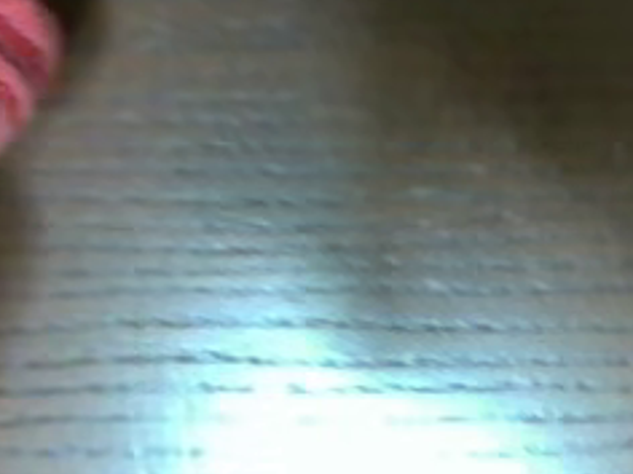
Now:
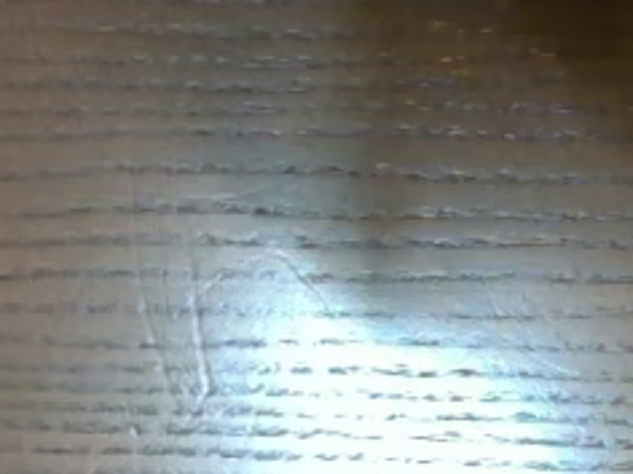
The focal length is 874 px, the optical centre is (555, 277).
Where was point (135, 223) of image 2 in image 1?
[135, 372]
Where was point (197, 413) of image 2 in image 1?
out of view
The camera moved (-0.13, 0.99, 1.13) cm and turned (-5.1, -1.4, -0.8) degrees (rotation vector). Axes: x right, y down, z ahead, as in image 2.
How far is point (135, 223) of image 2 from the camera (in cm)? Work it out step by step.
Same point in image 1: (135, 372)
Lens distortion: small
Without the rotation = (135, 372) rotated by (5.1, 1.4, 0.8) degrees = (162, 288)
Parallax in y = 288 - 223 = 65 px
Pixels from centre = 288 - 277 = 11 px
Depth = (focal length * move down - pixels from centre * move ahead) / parallax = (874 * 0.99 - 11 * 1.13) / 65 = (865.26 - 12.43) / 65 = 852.83 / 65 = 13.1 cm
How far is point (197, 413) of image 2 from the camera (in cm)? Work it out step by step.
Same point in image 1: out of view, so can't triangulate
Depth ≈ 13.9 cm
